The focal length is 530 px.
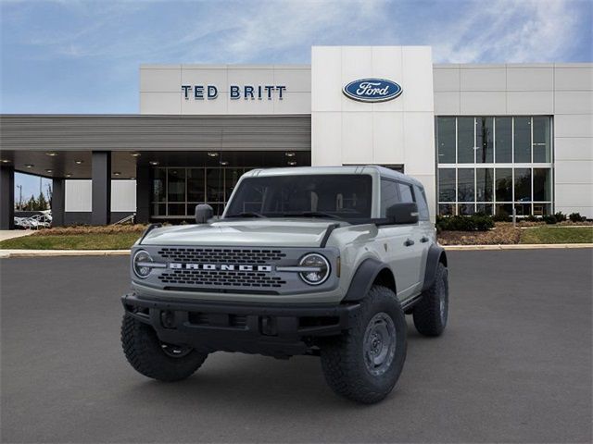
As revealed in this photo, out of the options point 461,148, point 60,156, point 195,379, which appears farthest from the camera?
point 461,148

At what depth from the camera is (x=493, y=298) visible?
9500 mm

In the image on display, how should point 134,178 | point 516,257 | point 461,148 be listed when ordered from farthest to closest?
point 134,178 > point 461,148 > point 516,257

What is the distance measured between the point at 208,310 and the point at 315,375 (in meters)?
1.67

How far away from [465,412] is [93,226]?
2376 centimetres

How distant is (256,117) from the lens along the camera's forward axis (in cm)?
2525

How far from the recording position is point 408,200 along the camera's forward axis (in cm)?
617

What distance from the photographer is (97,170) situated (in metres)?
25.8

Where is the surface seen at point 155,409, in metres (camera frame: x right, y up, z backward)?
(-1.12, -1.48, -4.16)

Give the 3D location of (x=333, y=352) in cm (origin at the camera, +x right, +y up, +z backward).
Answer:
(27, -97, -388)

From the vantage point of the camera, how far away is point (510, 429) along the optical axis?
3723 mm

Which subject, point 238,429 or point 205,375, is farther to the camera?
point 205,375

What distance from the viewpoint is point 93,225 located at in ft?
83.6

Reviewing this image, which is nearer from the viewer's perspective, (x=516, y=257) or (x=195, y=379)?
(x=195, y=379)

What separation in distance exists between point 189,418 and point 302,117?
22.4 meters

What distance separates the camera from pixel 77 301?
954 cm

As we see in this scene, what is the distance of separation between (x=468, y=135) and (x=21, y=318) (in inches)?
1189

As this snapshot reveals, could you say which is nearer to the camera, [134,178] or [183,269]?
[183,269]

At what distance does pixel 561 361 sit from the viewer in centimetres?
546

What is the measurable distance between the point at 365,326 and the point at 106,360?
10.3 ft

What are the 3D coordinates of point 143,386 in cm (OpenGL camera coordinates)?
(-138, -148, -474)

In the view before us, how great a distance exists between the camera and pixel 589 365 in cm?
532

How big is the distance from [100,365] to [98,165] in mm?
22239
